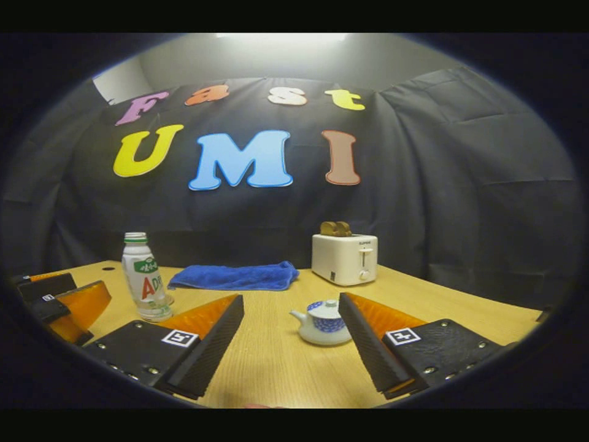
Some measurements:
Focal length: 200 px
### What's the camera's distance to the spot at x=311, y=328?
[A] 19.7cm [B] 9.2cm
A

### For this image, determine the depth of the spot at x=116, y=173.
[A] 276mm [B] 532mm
B

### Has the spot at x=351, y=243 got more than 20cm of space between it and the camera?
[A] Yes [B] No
A

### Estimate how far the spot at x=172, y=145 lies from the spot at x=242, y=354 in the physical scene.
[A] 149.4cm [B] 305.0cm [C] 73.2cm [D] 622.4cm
C

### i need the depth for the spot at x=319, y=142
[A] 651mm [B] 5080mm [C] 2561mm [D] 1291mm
A

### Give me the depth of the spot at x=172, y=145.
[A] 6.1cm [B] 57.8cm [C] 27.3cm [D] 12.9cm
B

